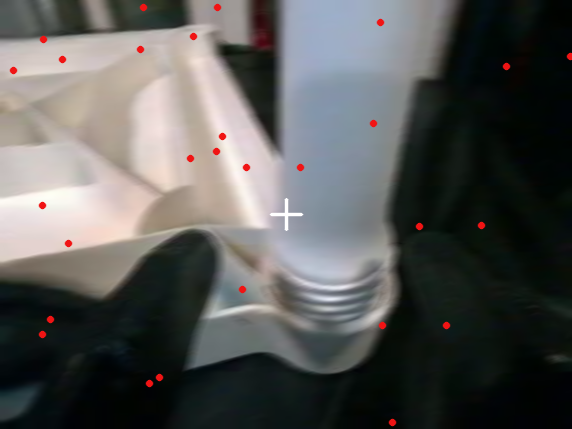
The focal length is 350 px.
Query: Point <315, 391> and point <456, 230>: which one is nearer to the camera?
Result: point <315, 391>
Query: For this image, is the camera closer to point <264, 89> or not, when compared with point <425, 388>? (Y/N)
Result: N
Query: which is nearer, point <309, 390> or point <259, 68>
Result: point <309, 390>
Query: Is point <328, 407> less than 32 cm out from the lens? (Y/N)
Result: Y
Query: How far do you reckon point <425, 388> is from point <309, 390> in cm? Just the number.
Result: 5.1
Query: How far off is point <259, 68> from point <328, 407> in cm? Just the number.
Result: 52.6
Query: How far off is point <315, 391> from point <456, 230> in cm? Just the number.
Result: 14.9
